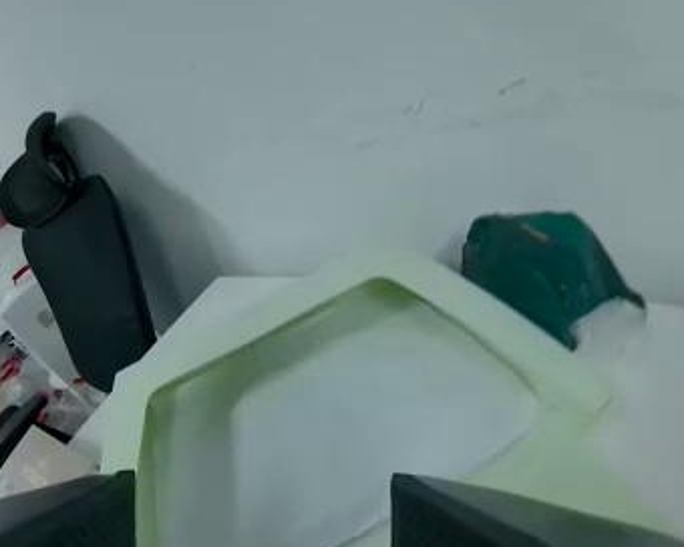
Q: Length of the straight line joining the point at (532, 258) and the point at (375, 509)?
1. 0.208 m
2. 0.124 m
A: 1
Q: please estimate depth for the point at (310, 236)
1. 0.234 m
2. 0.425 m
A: 2
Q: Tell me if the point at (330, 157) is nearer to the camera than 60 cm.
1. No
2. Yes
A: 2
